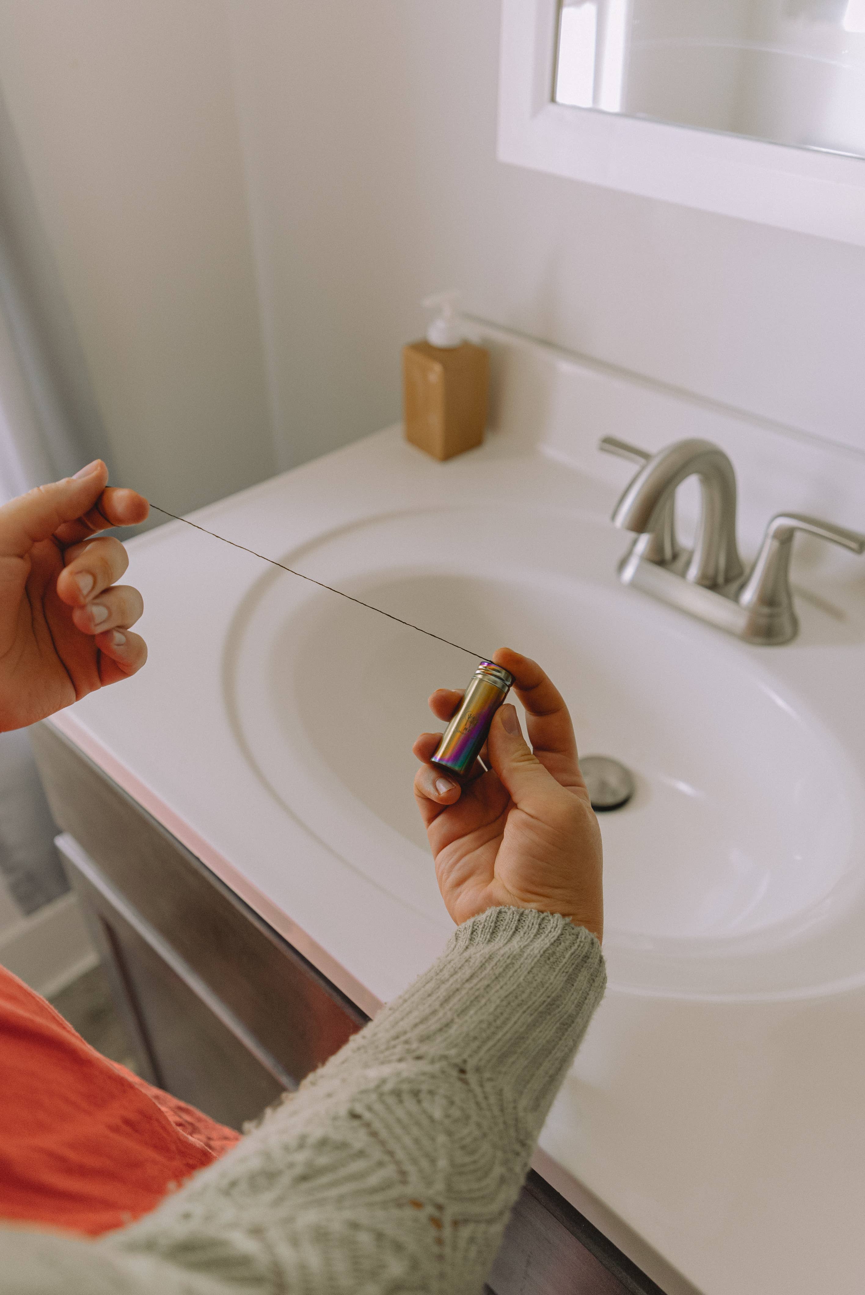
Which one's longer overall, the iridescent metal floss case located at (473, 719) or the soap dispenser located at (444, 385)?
The soap dispenser
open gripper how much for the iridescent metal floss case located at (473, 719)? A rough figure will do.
Around 20mm
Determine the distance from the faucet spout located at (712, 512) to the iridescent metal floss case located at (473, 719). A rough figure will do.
Around 323mm
